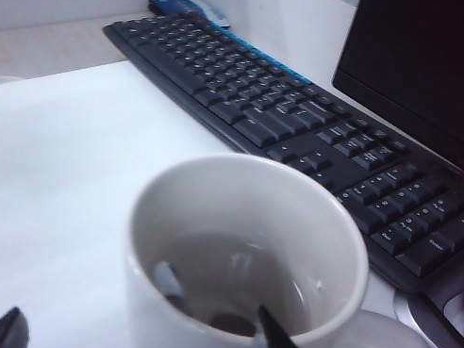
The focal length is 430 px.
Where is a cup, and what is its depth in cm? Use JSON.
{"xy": [250, 233], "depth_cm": 19.2}
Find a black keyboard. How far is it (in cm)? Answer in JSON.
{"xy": [412, 205], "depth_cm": 30.3}
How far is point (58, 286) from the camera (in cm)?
26.5
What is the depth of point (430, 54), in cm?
25.5
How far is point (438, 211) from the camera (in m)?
0.300
